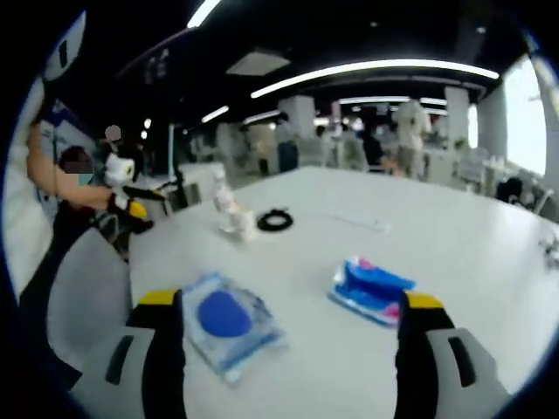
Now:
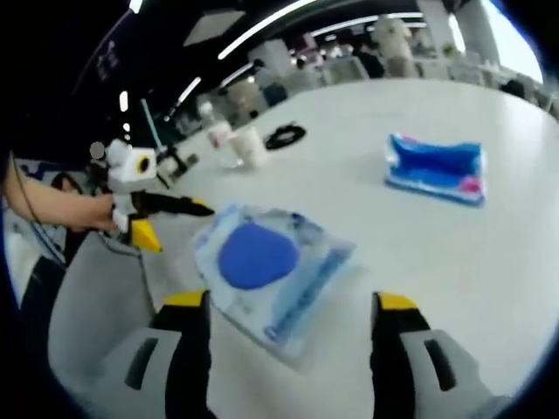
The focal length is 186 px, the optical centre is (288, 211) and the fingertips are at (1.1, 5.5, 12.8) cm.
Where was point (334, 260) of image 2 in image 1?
[271, 337]
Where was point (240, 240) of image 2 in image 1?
[216, 301]
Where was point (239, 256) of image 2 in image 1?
[213, 312]
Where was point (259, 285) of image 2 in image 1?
[222, 336]
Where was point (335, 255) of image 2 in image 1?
[273, 335]
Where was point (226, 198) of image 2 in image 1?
[214, 263]
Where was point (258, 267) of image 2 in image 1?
[224, 325]
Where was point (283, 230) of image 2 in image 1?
[247, 305]
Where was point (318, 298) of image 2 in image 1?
[255, 354]
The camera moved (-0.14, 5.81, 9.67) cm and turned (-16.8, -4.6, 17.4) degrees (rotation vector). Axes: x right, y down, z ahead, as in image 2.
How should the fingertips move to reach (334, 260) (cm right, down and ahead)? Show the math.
Match in image 1: (271, 337)
Lens distortion: too large to triangulate
Depth ~ 13.8 cm
Right of the camera ~ 3.5 cm
Down from the camera ~ 3.8 cm
From the fingertips = (right, down, depth) - fingertips = (3.5, 3.8, 13.8) - (1.1, 5.5, 12.8) = (2.4, -1.7, 1.0) cm
Is that point where the fingertips would close? maybe
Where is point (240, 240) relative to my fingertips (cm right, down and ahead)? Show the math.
Match in image 1: (216, 301)
Lens distortion: too large to triangulate
Depth ~ 21.2 cm
Right of the camera ~ -5.7 cm
Down from the camera ~ 3.4 cm
From the fingertips = (right, down, depth) - fingertips = (-5.7, 3.4, 21.2) - (1.1, 5.5, 12.8) = (-6.8, -2.1, 8.4) cm
Is that point where the fingertips would close? no
